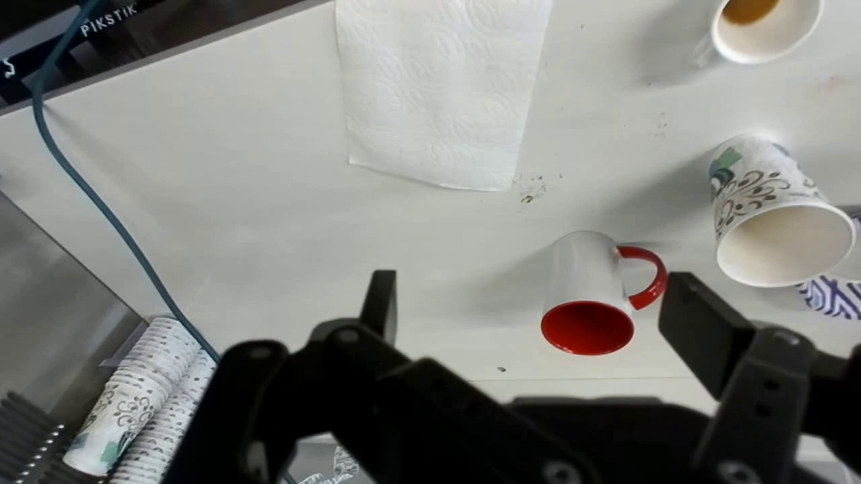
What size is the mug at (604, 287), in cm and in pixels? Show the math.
Real size: about 12.5 cm
Edge pixels: (595, 355), (612, 240)
Size in pixels = sqrt((612 - 595)^2 + (355 - 240)^2) = 116 px
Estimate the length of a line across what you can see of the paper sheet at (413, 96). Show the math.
Real size: about 18.0 cm
Edge pixels: (343, 96), (532, 96)
Size in pixels = 532 - 343 = 189 px
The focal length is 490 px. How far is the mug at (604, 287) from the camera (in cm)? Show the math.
Distance = focal length * real size / size in pixels = 490 * 12.5 / 116 = 52.8 cm
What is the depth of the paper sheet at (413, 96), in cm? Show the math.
Distance = focal length * real size / size in pixels = 490 * 18.0 / 189 = 46.7 cm
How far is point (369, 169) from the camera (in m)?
0.538
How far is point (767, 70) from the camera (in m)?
0.393
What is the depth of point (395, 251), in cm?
62.2
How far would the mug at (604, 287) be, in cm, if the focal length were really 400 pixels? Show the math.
Distance = focal length * real size / size in pixels = 400 * 12.5 / 116 = 43.1 cm
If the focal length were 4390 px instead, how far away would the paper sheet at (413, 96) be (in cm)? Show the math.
Distance = focal length * real size / size in pixels = 4390 * 18.0 / 189 = 418.1 cm
